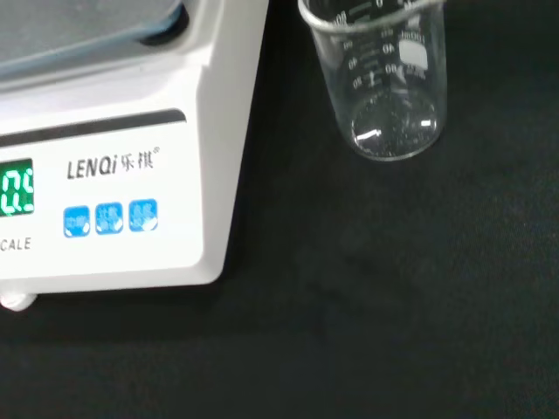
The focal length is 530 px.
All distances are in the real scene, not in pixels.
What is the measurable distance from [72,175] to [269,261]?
93 mm

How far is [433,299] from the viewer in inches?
7.98

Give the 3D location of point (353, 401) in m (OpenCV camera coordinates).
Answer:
(0.025, 0.068, 0.191)

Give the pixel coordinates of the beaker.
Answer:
(385, 79)

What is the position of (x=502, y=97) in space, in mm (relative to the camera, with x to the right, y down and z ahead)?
(101, -52, 246)

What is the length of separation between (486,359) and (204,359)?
106mm

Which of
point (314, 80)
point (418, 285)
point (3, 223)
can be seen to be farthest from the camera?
point (314, 80)

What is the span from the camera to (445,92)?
233 mm

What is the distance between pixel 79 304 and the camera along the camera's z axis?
251mm

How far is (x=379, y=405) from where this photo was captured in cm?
18.8

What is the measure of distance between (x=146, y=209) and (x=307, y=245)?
0.228 feet

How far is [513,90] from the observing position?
247mm

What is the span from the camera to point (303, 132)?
0.27 meters

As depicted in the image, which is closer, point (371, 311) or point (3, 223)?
point (371, 311)

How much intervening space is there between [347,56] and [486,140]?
0.08m

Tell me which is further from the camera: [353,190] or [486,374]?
[353,190]

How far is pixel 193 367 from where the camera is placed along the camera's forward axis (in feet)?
0.71

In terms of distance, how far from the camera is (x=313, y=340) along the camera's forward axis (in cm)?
20.7
